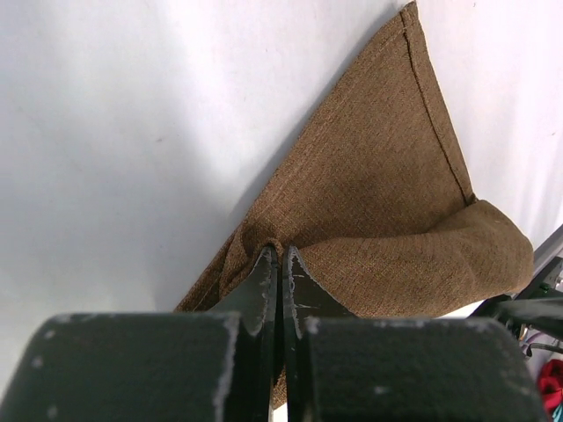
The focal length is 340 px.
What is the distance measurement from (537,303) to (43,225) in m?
0.528

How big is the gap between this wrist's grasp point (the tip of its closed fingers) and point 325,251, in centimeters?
2.1

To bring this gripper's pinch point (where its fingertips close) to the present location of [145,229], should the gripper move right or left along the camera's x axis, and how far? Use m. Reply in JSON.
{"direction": "left", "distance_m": 0.046}

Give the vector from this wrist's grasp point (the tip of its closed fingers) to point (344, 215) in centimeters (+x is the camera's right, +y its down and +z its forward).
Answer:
(3.3, -1.4, 2.0)

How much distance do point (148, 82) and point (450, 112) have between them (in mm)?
184

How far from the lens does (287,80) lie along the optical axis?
0.453ft

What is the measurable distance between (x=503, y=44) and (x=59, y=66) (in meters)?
0.274

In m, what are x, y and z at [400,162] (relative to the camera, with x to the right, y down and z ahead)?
(0.065, -0.025, 0.188)

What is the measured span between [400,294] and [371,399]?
0.147 m

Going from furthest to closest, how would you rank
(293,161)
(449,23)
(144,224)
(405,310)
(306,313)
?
1. (449,23)
2. (405,310)
3. (293,161)
4. (144,224)
5. (306,313)

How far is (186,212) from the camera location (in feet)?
0.419

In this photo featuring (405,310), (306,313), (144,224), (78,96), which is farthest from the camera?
(405,310)

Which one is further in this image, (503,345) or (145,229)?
(145,229)

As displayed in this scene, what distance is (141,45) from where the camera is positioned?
104 mm

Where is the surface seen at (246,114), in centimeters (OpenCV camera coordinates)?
(-1.4, -3.5, 13.1)

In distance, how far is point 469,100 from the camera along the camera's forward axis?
0.227 meters

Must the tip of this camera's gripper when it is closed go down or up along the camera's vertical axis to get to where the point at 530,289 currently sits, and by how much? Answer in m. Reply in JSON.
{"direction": "down", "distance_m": 0.094}

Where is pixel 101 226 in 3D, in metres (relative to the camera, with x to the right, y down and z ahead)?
(-0.059, 0.006, 0.112)

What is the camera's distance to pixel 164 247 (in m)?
0.127

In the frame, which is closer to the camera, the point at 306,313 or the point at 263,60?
the point at 306,313

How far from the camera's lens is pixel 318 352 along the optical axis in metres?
0.032

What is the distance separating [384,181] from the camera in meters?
0.183

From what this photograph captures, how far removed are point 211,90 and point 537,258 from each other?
0.514 meters

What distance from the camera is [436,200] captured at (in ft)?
0.714

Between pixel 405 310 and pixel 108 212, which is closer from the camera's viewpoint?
pixel 108 212

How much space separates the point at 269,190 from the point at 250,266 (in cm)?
3.3

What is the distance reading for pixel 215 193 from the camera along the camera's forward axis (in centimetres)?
13.2
